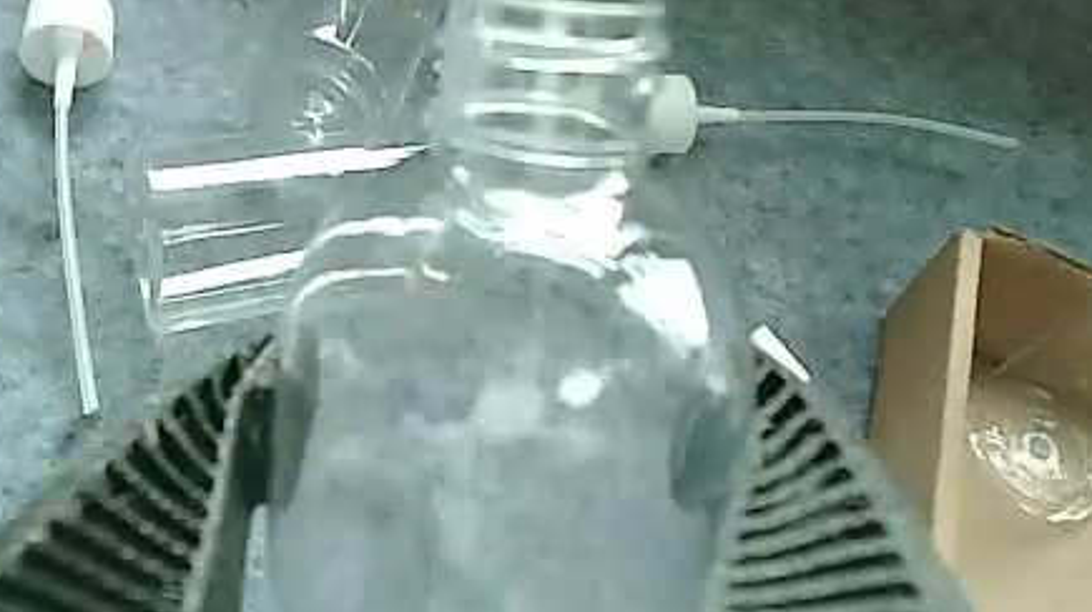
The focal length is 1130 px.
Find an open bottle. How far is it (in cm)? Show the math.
Location: (535, 292)
Edge pixels: (279, 357), (744, 357)
Apparent size = 744 − 279 = 465 px
Physical size ≈ 4.6 cm
Distance from the camera = focal length × physical size / apparent size = 1130 × 4.6 / 465 = 11.2 cm
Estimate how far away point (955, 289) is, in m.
0.276
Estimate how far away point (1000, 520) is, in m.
0.284
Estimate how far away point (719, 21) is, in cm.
38.2
